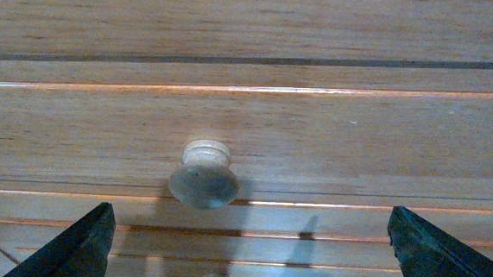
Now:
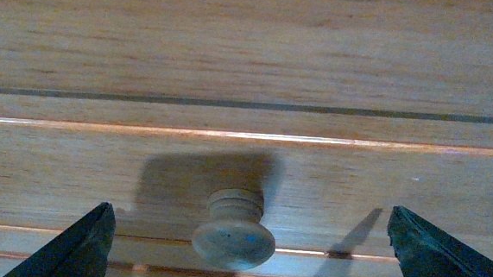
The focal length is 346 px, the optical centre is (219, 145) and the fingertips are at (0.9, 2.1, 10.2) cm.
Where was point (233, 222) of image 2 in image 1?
[201, 164]
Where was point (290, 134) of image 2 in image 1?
[241, 85]
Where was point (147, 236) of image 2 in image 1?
[139, 194]
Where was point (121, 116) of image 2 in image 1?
[102, 76]
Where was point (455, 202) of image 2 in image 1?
[392, 143]
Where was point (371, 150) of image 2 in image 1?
[311, 96]
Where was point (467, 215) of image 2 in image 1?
[407, 155]
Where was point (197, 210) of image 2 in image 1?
[177, 163]
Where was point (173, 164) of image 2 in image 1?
[148, 118]
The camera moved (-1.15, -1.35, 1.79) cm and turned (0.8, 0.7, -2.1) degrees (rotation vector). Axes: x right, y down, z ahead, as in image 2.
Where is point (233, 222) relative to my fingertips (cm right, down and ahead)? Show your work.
Same point in image 1: (201, 164)
Lens distortion: small
Without the rotation = (201, 164) rotated by (-0.8, -0.7, 2.1) degrees = (196, 168)
Shift in y = 168 - 222 = -54 px
Pixels from centre = 168 - 145 = 23 px
Depth = (focal length * move down - pixels from centre * move ahead) / shift = (346 * (-1.35) - 23 * 1.79) / (-54) = (-467.1 - 41.17) / (-54) = -508.27 / (-54) = 9.4 cm
Right of the camera = (x - centre x) * depth / focal length = (233 - 219) * 9.4 / 346 = 0.4 cm
Down from the camera = (y - centre y) * depth / focal length = (222 - 145) * 9.4 / 346 = 2.1 cm
Offset = (right, down, depth) - fingertips = (0.4, 2.1, 9.4) - (0.9, 2.1, 10.2) = (-0.5, 0.0, -0.8) cm
Would the fingertips close on that exact spot? yes
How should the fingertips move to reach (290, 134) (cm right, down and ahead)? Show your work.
Same point in image 1: (241, 85)
Lens distortion: small
Without the rotation = (241, 85) rotated by (-0.8, -0.7, 2.1) degrees = (239, 91)
Shift in x = 239 - 290 = -51 px
Pixels from centre = 239 - 219 = 20 px
Depth = (focal length * move right - pixels from centre * move ahead) / shift = (346 * (-1.15) - 20 * 1.79) / (-51) = (-397.9 - 35.8) / (-51) = -433.7 / (-51) = 8.5 cm
Right of the camera = (x - centre x) * depth / focal length = (290 - 219) * 8.5 / 346 = 1.7 cm
Down from the camera = (y - centre y) * depth / focal length = (134 - 145) * 8.5 / 346 = -0.3 cm
Offset = (right, down, depth) - fingertips = (1.7, -0.3, 8.5) - (0.9, 2.1, 10.2) = (0.8, -2.4, -1.7) cm
Would the fingertips close on that exact spot? no
